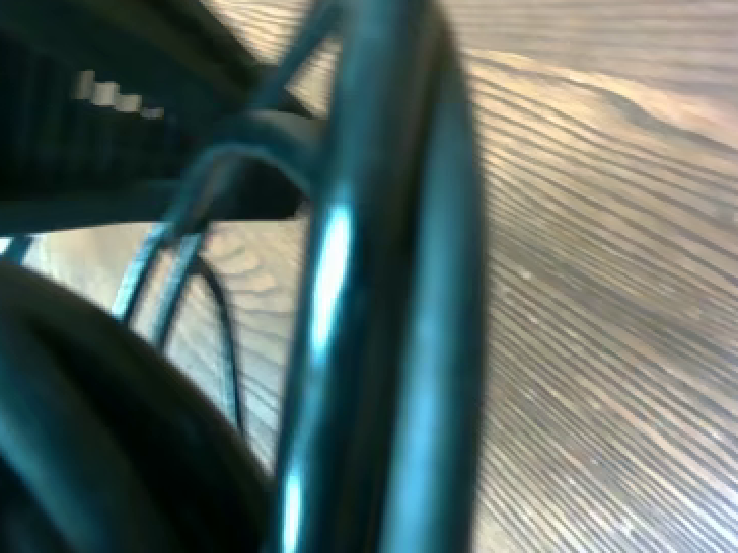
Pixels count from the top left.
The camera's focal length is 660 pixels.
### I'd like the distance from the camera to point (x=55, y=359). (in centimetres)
6.4 centimetres

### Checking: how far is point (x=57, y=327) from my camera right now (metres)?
0.065 metres

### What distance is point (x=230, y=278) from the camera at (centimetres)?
42.8 centimetres

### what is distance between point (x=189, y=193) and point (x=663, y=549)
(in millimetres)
175 millimetres

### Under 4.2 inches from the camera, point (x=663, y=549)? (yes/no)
no

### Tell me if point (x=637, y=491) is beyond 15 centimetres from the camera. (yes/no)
yes

